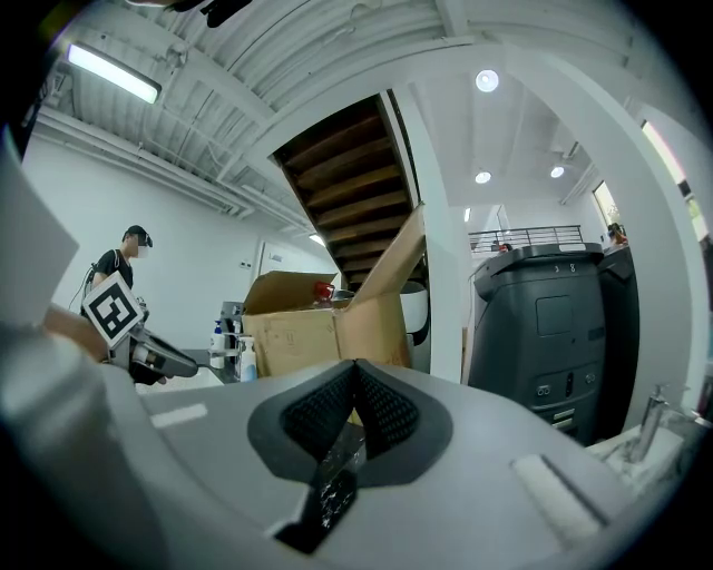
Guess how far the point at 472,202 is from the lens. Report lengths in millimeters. 4561 mm
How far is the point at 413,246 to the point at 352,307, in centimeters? 28.4 cm
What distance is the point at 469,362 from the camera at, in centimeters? 76.6 cm
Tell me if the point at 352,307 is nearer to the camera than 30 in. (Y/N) Y
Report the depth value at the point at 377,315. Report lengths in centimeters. 49.5 cm
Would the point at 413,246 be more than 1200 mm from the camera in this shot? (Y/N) N
